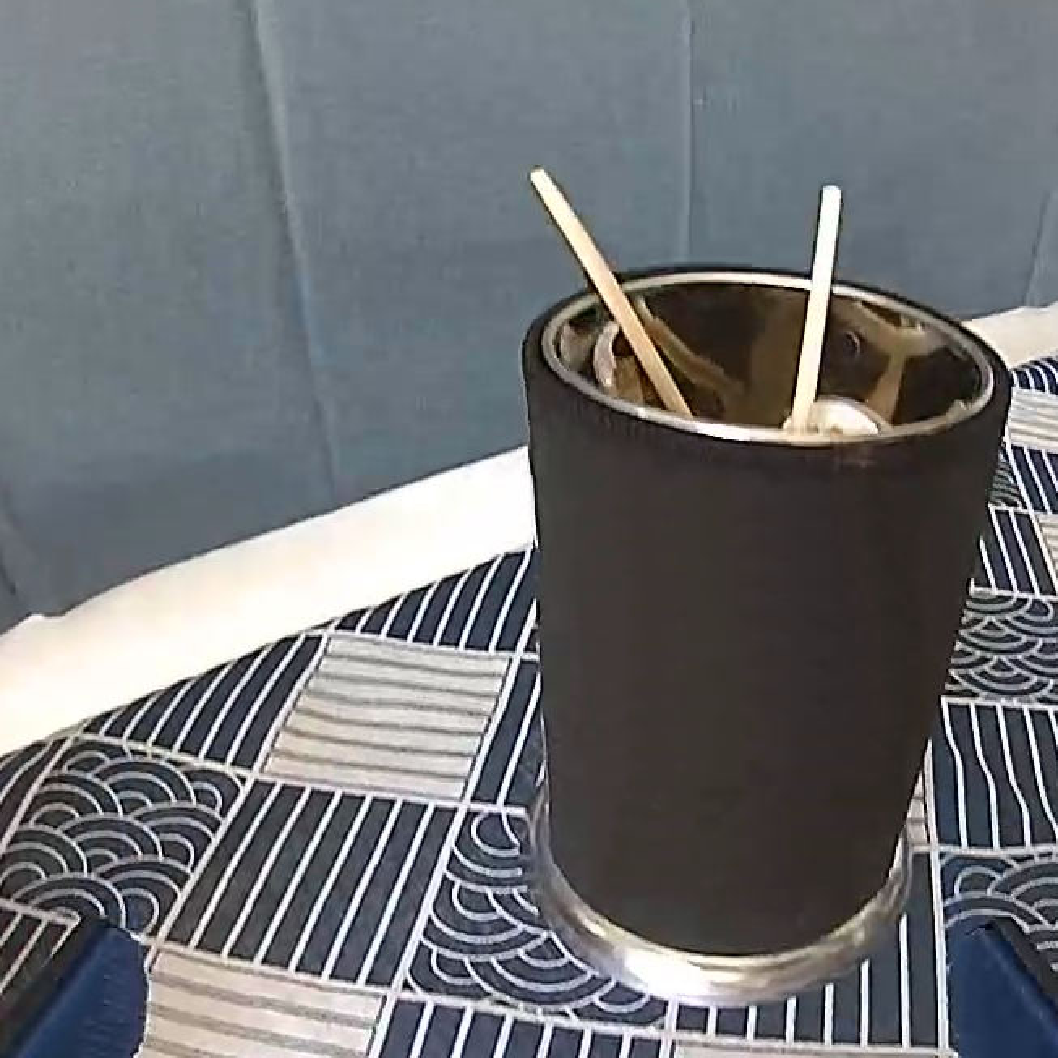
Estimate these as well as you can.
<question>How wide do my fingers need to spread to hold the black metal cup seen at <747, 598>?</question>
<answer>Around 4 inches</answer>
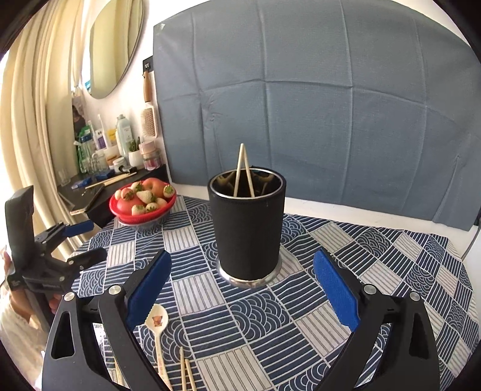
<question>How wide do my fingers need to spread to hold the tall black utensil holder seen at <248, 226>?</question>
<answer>Around 4 inches</answer>
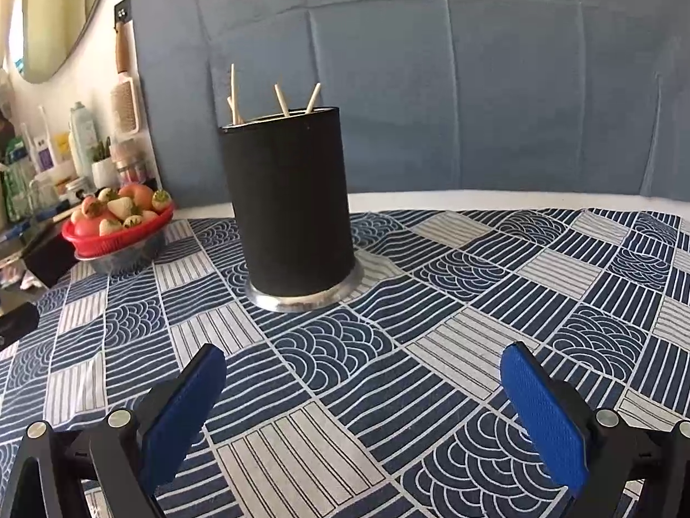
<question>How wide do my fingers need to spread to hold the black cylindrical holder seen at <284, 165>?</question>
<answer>Around 4 inches</answer>
